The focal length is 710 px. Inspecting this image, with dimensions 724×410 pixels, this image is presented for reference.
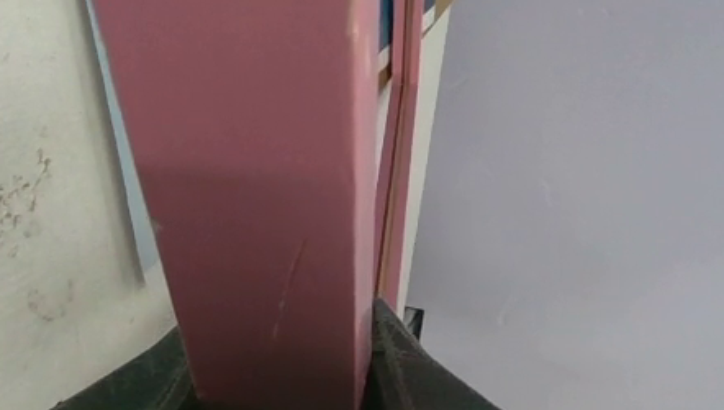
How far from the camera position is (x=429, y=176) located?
0.806m

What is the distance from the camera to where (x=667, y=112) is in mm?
692

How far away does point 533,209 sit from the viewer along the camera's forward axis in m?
0.776

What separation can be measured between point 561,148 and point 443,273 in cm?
20.4

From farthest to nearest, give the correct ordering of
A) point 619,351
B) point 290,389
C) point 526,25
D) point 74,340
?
point 619,351
point 526,25
point 74,340
point 290,389

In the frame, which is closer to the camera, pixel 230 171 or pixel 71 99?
pixel 230 171

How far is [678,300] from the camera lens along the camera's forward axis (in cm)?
75.0

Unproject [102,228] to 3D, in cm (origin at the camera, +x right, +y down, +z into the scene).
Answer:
(-10.7, 1.0, 28.6)

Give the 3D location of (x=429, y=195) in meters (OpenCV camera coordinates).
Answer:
(0.077, -0.010, 0.815)

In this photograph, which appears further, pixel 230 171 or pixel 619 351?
pixel 619 351

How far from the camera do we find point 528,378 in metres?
0.849

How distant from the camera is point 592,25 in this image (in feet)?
2.268

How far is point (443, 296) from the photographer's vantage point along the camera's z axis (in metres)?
0.855

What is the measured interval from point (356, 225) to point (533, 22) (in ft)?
2.247

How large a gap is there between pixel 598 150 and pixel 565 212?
7.5 centimetres

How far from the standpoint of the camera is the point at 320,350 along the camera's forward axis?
8.4cm

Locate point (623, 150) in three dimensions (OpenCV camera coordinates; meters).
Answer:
(0.260, -0.054, 0.720)

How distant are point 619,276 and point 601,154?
135mm

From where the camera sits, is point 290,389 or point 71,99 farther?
point 71,99

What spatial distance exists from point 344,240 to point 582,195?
2.350 ft

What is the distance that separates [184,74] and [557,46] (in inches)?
27.38

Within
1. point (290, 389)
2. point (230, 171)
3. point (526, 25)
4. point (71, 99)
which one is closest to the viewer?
point (230, 171)

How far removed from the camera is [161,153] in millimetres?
67
